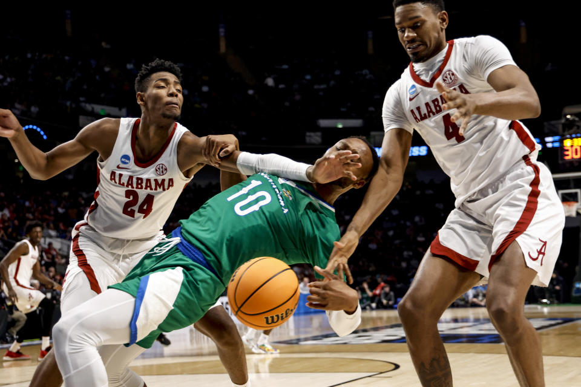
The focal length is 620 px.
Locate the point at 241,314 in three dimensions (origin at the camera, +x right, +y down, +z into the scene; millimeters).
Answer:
(-243, 603, 3078)

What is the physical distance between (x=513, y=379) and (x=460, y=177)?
308 cm

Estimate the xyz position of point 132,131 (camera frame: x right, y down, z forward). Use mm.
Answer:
(-1110, -435, 4324)

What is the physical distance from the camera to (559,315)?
15.1 m

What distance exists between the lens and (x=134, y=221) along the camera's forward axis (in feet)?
14.1

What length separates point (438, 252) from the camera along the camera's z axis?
11.3ft

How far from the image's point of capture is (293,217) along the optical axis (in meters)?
3.17

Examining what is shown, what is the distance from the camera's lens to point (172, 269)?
295 centimetres

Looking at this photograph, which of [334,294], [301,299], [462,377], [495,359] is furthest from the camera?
[301,299]

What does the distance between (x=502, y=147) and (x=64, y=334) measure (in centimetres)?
245

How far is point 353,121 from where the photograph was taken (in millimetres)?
28219

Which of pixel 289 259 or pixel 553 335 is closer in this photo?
pixel 289 259

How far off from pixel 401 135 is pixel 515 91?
3.19ft

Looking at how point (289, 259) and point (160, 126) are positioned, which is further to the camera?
point (160, 126)

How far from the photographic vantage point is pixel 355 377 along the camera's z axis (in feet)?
20.2

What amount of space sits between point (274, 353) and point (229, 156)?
225 inches

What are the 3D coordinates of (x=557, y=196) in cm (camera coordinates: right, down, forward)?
(150, 2, 348)

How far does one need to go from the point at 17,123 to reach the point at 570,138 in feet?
59.3

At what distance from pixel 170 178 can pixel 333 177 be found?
148cm

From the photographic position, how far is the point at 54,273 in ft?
45.5

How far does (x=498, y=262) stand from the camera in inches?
125

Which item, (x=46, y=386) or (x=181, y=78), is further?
(x=181, y=78)

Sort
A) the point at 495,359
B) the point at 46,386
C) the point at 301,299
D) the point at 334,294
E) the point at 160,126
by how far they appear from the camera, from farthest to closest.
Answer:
the point at 301,299 > the point at 495,359 > the point at 160,126 > the point at 46,386 > the point at 334,294
